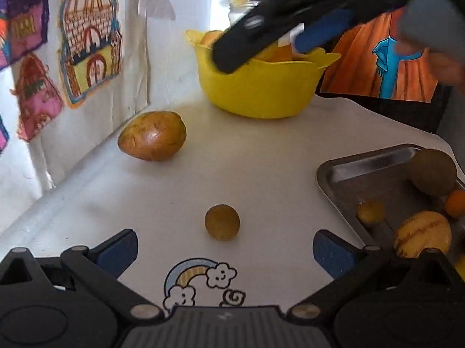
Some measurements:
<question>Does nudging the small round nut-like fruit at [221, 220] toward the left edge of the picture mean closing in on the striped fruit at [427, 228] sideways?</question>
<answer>no</answer>
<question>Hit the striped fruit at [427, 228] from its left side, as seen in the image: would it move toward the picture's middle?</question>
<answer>no</answer>
